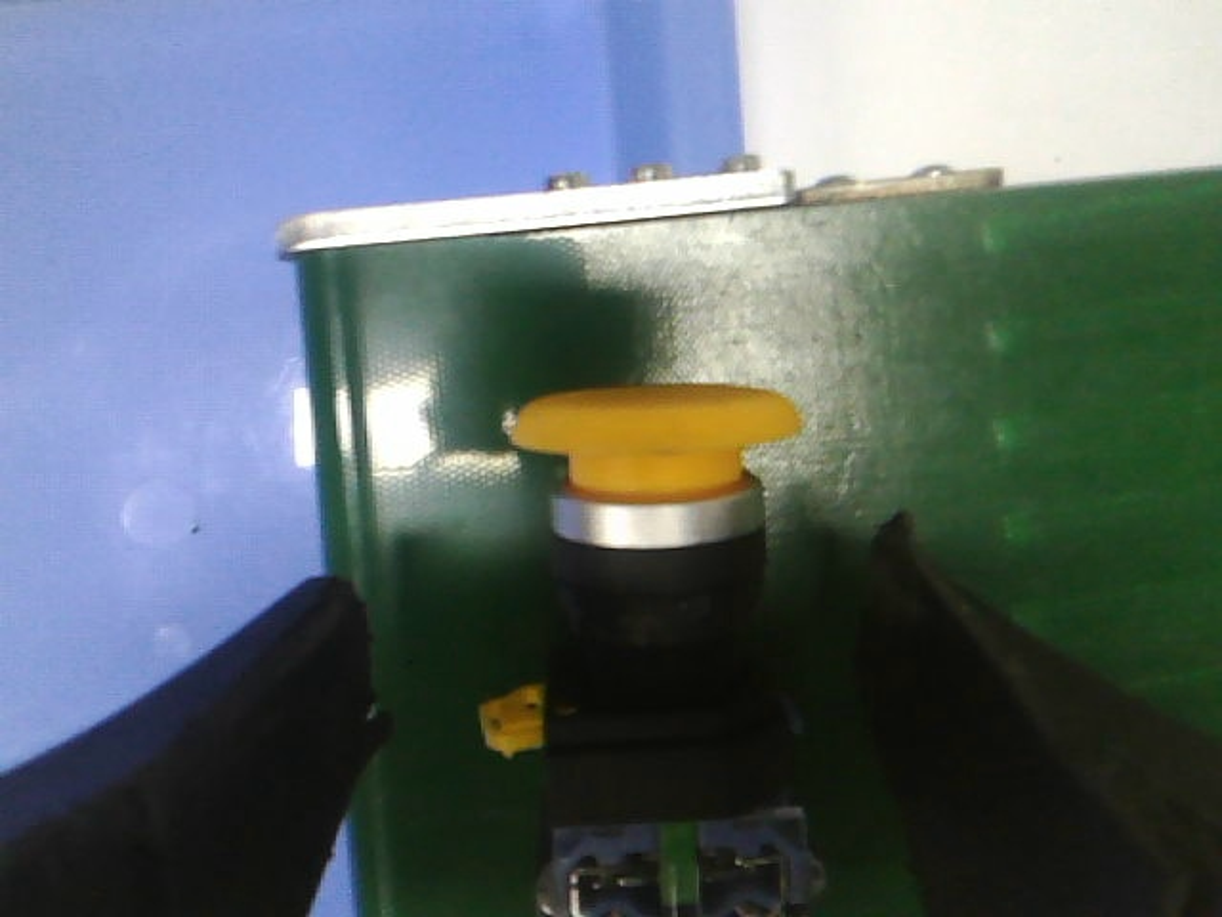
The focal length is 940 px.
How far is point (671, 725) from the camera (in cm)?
10.6
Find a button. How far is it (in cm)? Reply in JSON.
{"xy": [659, 575], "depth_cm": 10.8}
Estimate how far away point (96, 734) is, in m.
0.070
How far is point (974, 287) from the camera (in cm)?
13.3
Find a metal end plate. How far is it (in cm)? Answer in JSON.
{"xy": [537, 209], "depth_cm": 13.2}
